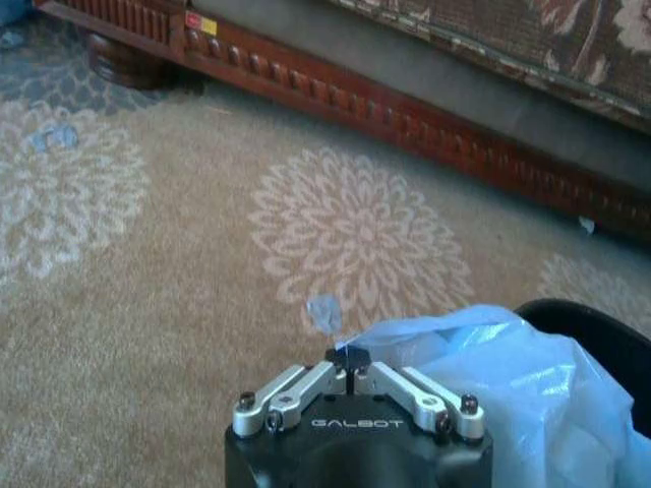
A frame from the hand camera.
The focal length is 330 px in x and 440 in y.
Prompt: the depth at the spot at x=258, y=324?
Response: The z-distance from the camera to the spot at x=258, y=324 is 461mm.

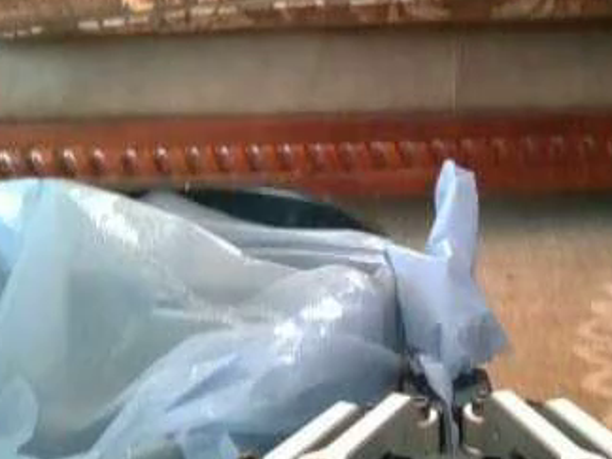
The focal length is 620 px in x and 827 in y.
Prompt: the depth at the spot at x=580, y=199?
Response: The z-distance from the camera to the spot at x=580, y=199 is 960mm.

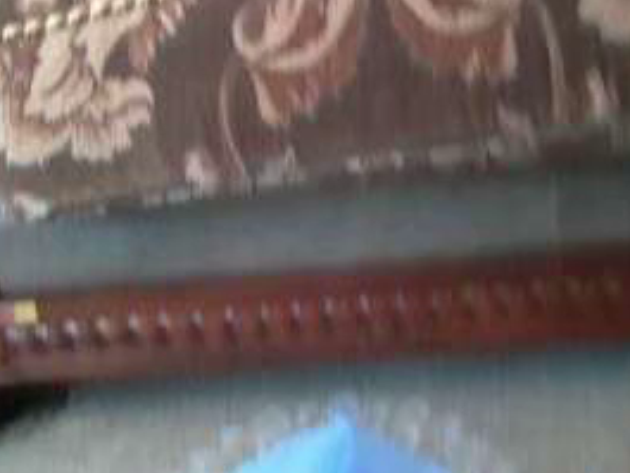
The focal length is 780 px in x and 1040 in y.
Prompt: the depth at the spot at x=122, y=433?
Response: The z-distance from the camera to the spot at x=122, y=433 is 1015mm.

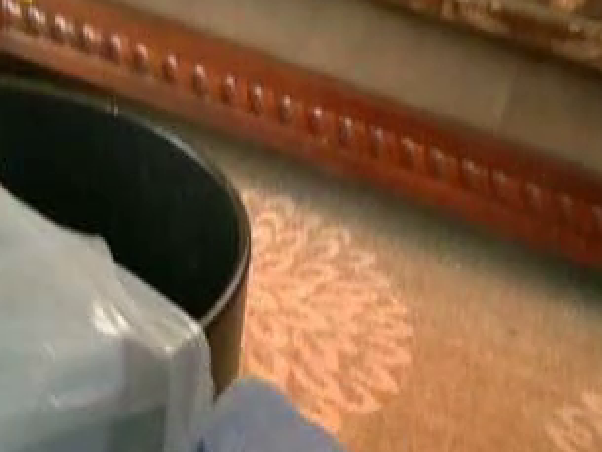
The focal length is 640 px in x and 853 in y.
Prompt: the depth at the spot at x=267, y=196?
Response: The z-distance from the camera to the spot at x=267, y=196 is 942mm.

